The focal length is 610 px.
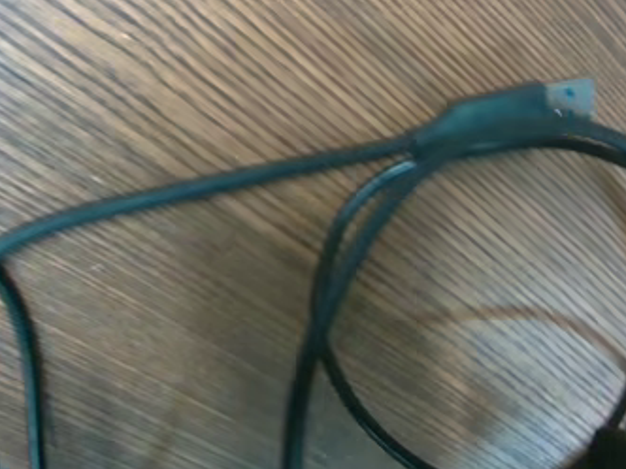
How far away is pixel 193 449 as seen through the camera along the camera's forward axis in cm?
15.9

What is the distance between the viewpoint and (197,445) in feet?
0.521

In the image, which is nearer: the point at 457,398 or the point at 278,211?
the point at 278,211

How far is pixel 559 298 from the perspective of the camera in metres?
0.193

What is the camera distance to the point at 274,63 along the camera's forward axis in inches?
5.75

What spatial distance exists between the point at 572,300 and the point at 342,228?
85 mm

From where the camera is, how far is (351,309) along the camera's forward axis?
167 mm

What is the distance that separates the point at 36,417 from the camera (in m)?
0.142

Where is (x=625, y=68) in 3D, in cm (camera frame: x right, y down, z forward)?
(9.3, -5.0, 18.4)

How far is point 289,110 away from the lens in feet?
0.491

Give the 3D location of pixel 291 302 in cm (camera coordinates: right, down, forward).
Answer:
(-0.6, 1.8, 16.1)

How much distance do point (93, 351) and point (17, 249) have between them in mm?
30

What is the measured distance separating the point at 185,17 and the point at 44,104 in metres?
0.036

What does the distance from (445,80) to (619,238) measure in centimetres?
8.3

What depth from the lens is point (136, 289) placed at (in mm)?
145

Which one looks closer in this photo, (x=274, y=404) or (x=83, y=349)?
(x=83, y=349)

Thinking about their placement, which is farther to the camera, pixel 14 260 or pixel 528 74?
pixel 528 74

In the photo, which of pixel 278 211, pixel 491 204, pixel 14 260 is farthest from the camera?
pixel 491 204

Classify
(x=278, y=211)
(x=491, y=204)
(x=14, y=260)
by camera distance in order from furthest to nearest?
(x=491, y=204) > (x=278, y=211) > (x=14, y=260)

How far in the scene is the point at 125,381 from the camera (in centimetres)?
14.9

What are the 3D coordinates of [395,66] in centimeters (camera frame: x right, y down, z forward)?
(2.1, -4.3, 15.7)

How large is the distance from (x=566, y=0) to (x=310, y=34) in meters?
0.077
